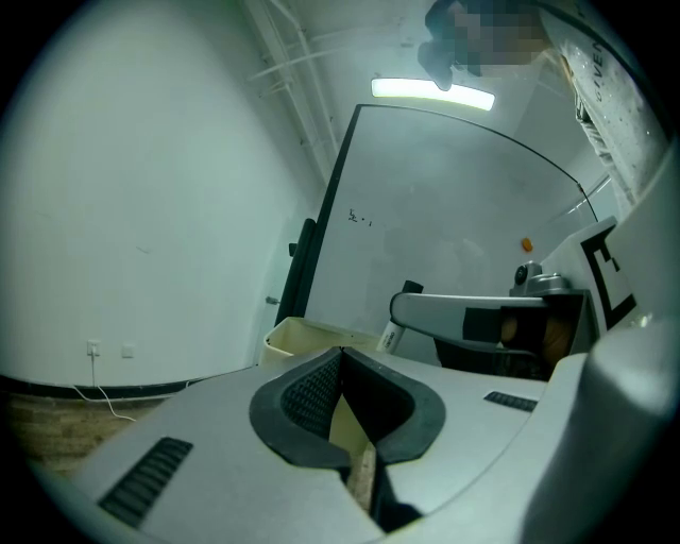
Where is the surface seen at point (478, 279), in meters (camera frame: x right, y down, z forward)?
(0.233, 0.015, 0.221)

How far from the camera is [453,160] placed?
308 millimetres

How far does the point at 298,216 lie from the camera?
2.444 metres

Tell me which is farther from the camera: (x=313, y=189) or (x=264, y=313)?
(x=313, y=189)

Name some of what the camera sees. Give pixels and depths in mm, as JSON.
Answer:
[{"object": "box", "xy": [292, 337], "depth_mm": 173}]

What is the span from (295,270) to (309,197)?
2.867 metres

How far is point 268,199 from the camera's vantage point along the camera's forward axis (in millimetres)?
1752

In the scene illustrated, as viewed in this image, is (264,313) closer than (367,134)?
No

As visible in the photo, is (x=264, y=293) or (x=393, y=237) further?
(x=264, y=293)

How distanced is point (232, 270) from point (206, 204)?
2.156 ft

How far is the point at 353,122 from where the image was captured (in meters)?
0.387

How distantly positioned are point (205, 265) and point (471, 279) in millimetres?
1633

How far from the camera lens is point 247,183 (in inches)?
55.13

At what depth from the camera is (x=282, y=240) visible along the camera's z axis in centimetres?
214.3

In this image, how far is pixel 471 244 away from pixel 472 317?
23.5 centimetres

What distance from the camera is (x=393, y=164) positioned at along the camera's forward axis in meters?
0.312

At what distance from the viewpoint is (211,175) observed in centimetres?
101.3

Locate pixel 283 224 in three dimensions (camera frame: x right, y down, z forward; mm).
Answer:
(-800, -649, 2122)
